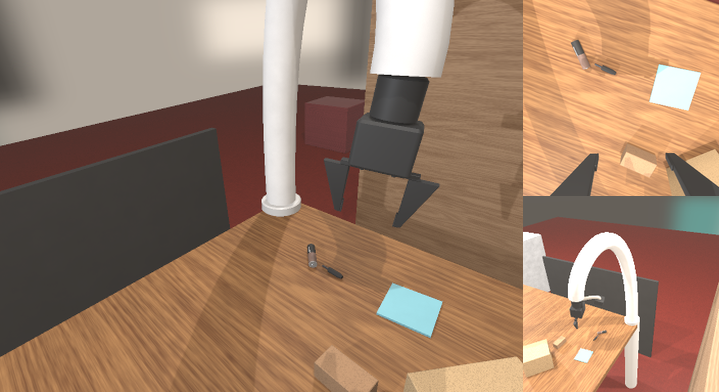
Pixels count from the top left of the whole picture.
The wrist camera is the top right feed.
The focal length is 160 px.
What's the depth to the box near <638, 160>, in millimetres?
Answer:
312 millimetres
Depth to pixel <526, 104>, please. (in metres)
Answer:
0.326 metres
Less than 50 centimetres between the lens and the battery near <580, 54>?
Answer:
yes
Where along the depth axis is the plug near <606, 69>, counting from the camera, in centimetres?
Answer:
27.5 centimetres
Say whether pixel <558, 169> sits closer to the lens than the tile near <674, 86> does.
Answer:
no
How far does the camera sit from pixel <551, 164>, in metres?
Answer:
0.374 metres
